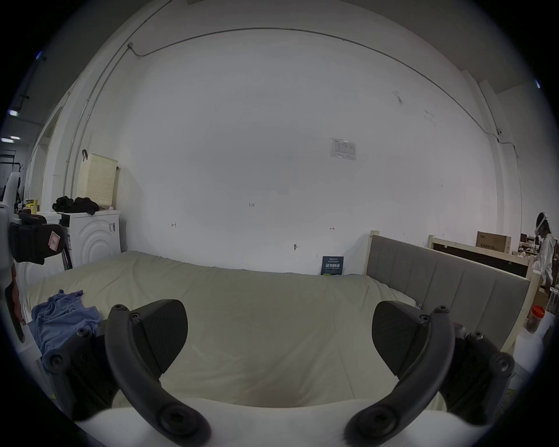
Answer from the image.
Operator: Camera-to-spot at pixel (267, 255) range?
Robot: 119.7 centimetres
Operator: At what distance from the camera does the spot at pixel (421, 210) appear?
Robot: 121.1 centimetres
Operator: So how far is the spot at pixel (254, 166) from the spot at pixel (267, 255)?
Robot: 66.4 centimetres
